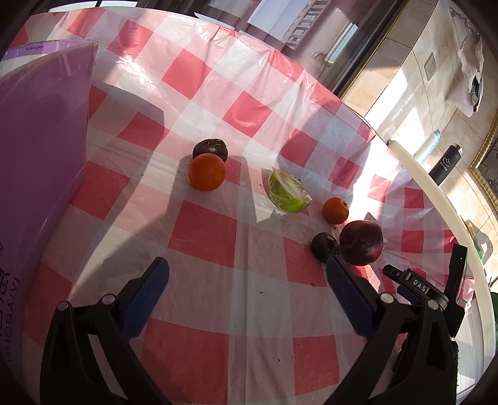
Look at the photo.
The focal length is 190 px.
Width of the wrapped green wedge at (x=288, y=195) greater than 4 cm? Yes.
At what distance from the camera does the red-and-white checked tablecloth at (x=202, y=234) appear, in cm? Looks like 16.2 cm.
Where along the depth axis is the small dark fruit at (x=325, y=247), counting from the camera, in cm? Somewhere near 20.8 cm.
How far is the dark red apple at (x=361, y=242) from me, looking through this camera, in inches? 8.5 in or so.
